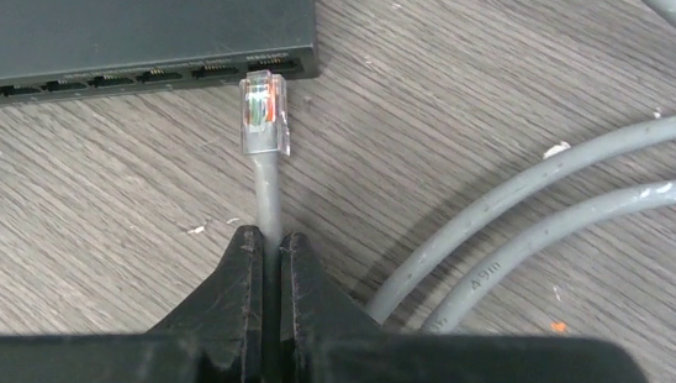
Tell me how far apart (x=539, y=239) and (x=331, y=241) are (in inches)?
2.16

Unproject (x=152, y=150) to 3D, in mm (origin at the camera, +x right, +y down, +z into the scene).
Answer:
(-56, -12, 156)

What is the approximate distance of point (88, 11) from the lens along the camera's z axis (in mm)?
136

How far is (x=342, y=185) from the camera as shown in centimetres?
15.3

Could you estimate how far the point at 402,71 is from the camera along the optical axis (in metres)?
0.156

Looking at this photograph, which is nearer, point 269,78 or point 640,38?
point 269,78

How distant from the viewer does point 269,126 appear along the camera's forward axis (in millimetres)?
132

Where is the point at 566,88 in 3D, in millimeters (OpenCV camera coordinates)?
(63, -29, 154)

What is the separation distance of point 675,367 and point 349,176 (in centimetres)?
9.7

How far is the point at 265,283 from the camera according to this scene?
102 millimetres

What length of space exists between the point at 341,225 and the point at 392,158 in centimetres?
2.4

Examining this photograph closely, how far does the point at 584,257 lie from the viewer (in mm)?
149

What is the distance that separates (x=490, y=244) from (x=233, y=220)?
0.072m

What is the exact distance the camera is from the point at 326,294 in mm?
97

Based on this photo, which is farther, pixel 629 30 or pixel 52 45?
pixel 629 30

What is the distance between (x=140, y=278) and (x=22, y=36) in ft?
0.245

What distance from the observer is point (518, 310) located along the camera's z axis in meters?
0.148

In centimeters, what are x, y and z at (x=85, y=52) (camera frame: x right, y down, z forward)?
(-6.7, -3.7, 13.4)

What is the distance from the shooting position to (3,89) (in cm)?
14.8

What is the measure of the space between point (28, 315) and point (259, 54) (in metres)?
0.104
